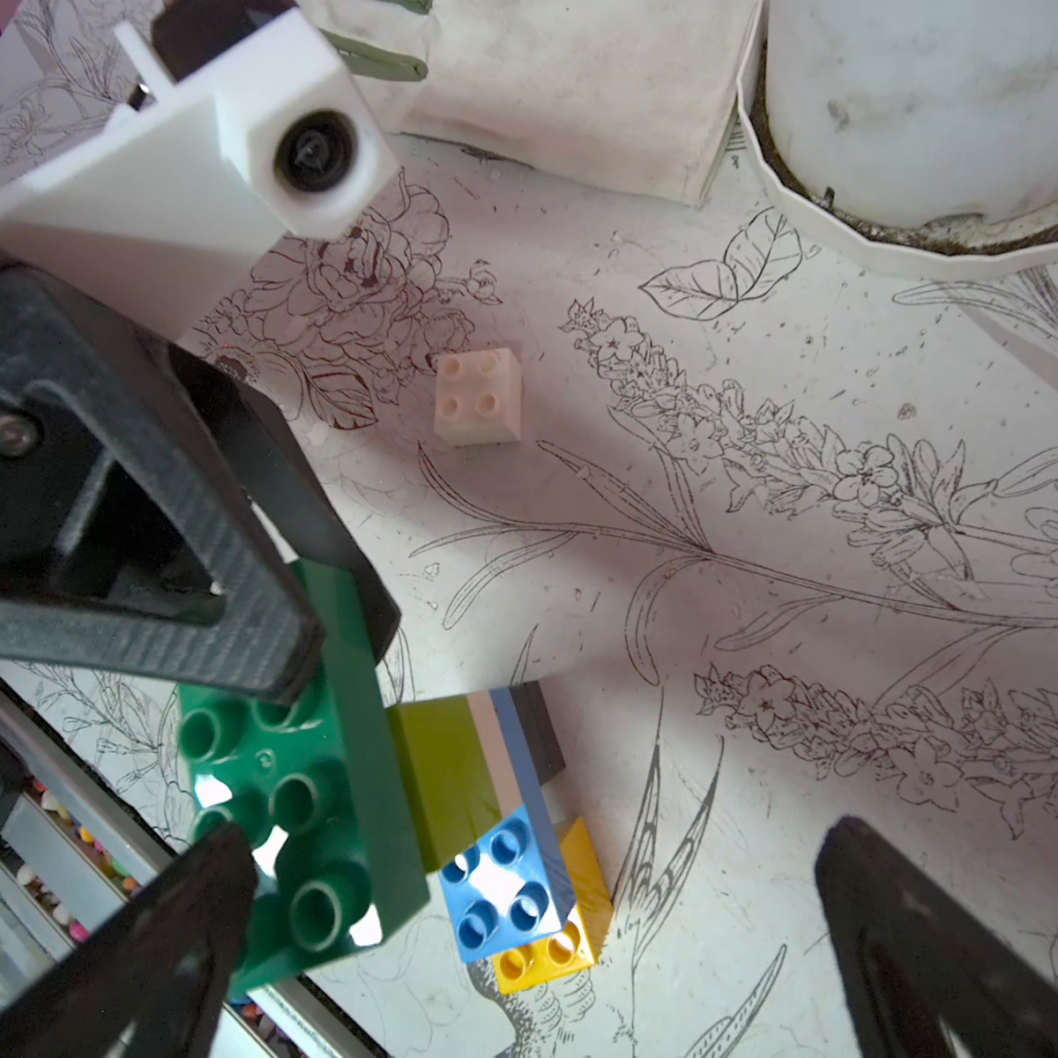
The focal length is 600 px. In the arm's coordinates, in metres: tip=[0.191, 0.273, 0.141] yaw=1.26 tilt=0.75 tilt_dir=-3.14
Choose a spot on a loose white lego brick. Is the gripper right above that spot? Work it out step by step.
Loose white lego brick: at (476, 395)
Spot straight below the gripper: (637, 757)
Error right in the image ≈ -0.059 m
Error up in the image ≈ 0.130 m
Image right, in the arm's axes = (cos(yaw), sin(yaw)) = (cos(1.26), sin(1.26)) = (0.306, 0.952)
Image up, in the arm's axes = (-sin(yaw), cos(yaw)) = (-0.952, 0.306)
Move = error right * image right + error up * image up = -0.059 * (0.306, 0.952) + 0.130 * (-0.952, 0.306) = (-0.142, -0.016) m
Goal = tip + move = (0.191, 0.273) + (-0.142, -0.016) = (0.049, 0.257) m
Distance to move = sqrt((-0.142)^2 + (-0.016)^2) = 0.143 m
Lined up (within 0.02 m)? 0.143 >= 0.02, so no
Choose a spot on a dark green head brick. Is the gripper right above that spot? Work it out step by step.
Dark green head brick: at (302, 805)
Spot straight below the gripper: (637, 757)
Error right in the image ≈ -0.041 m
Error up in the image ≈ 0.006 m (measured parallel to the ground, though from here the point appears below the landing spot)
Image right, in the arm's axes = (cos(yaw), sin(yaw)) = (cos(1.26), sin(1.26)) = (0.306, 0.952)
Image up, in the arm's axes = (-sin(yaw), cos(yaw)) = (-0.952, 0.306)
Move = error right * image right + error up * image up = -0.041 * (0.306, 0.952) + 0.006 * (-0.952, 0.306) = (-0.018, -0.037) m
Goal = tip + move = (0.191, 0.273) + (-0.018, -0.037) = (0.173, 0.236) m
Distance to move = sqrt((-0.018)^2 + (-0.037)^2) = 0.041 m
Lined up (within 0.02 m)? 0.041 >= 0.02, so no
